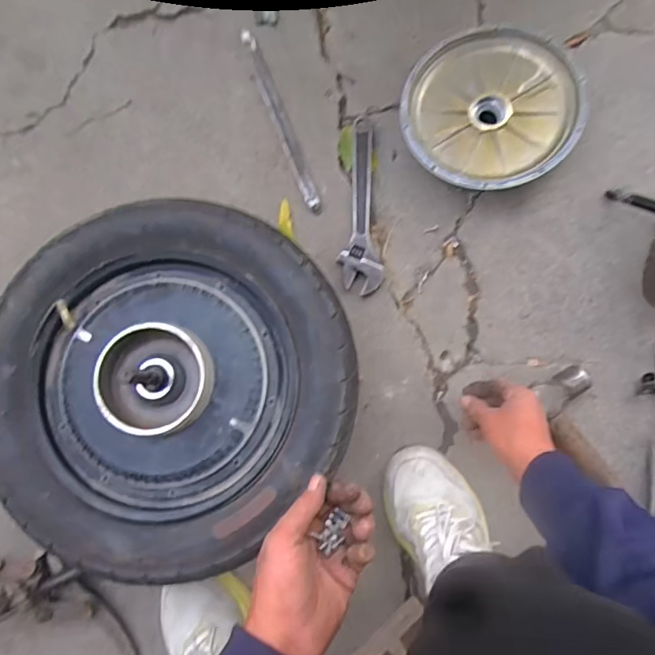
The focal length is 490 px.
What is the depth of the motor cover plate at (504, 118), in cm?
64.5
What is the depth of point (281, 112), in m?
0.682
